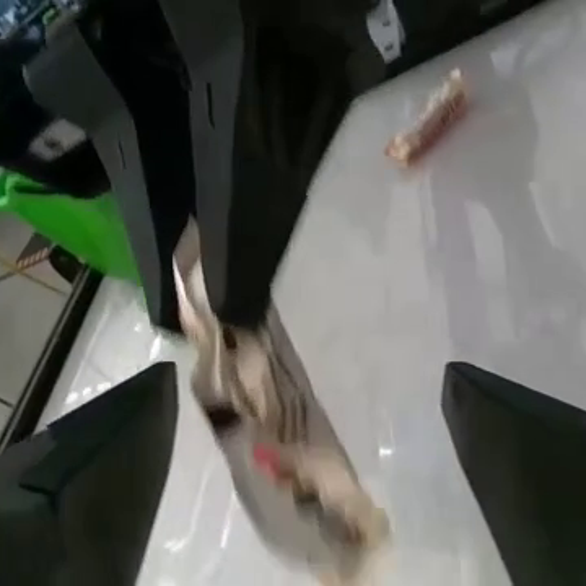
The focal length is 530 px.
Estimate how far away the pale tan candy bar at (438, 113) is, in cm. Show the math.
Physical span ≈ 7.0 cm
Edge pixels: (398, 159), (463, 85)
Apparent span = sqrt((463 - 398)^2 + (159 - 85)^2) = 98 px
Distance = focal length * physical span / apparent span = 530 * 7.0 / 98 = 37.9 cm
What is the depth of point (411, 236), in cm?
31.8
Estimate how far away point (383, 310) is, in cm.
29.3
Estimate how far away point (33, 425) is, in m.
0.418
